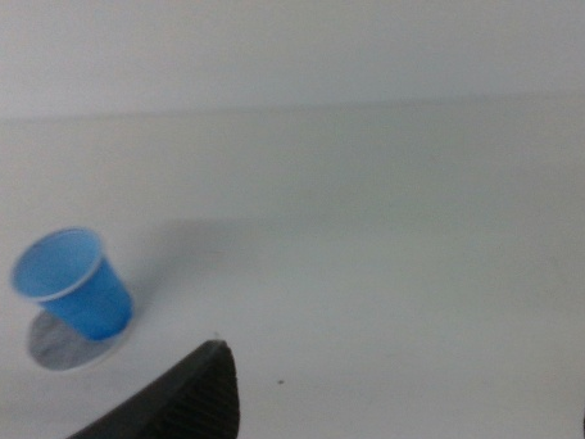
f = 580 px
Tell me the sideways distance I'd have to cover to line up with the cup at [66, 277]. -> I'd say 25.4 centimeters to the left.
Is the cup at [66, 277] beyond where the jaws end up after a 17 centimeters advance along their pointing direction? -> yes
